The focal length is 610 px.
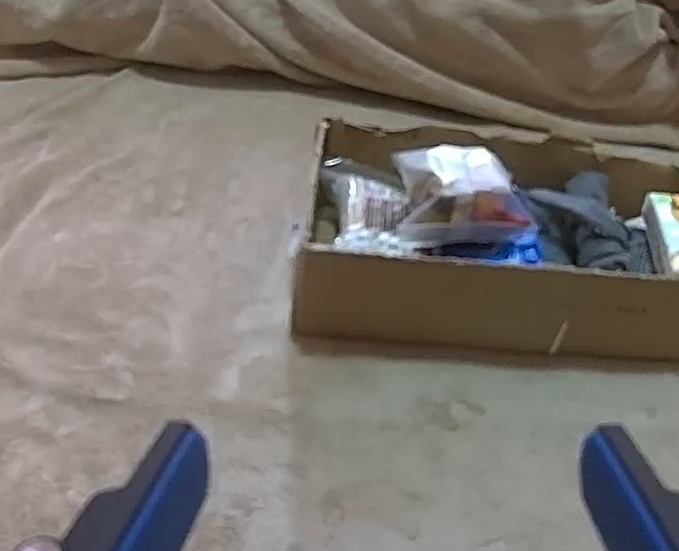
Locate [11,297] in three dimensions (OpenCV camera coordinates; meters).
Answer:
(-0.203, 0.013, 0.339)

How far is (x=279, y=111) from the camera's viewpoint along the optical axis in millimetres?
515

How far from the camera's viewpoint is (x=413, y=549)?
253mm

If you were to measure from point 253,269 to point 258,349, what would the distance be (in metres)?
0.066

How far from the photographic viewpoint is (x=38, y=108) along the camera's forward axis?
1.686 feet

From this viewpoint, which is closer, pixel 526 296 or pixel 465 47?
pixel 526 296

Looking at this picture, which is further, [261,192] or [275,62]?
[275,62]

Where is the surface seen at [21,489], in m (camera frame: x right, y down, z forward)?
(-0.158, 0.104, 0.258)

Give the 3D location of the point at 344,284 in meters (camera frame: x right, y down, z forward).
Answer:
(0.002, 0.004, 0.295)

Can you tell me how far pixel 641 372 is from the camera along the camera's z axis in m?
0.321

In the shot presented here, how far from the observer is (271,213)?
0.413 m

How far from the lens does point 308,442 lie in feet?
0.940

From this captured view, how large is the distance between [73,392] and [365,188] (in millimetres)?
202

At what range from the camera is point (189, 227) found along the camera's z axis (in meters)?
0.397

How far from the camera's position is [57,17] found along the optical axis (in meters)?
0.524

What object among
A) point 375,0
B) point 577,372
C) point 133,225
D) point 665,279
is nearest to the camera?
point 665,279

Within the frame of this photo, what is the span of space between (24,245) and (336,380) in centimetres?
23.2

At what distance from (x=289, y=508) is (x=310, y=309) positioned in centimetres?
10.1

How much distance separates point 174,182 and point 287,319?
0.161m

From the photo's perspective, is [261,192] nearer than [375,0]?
Yes

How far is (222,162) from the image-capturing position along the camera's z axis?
455mm

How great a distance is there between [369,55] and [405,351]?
0.291 m

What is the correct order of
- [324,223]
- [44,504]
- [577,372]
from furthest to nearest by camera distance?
[324,223], [577,372], [44,504]
